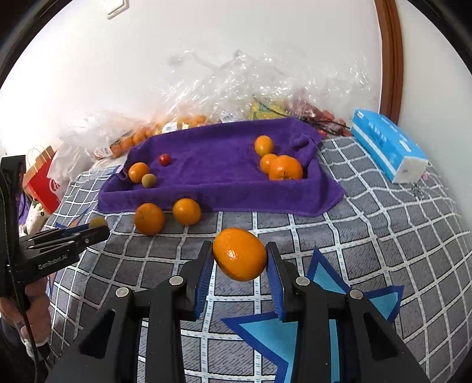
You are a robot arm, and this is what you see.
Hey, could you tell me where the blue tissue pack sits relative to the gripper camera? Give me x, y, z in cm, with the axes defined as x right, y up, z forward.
[23.1, 8.8, 20.5]
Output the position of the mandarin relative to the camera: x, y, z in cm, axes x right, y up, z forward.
[0.0, -3.1, 10.1]
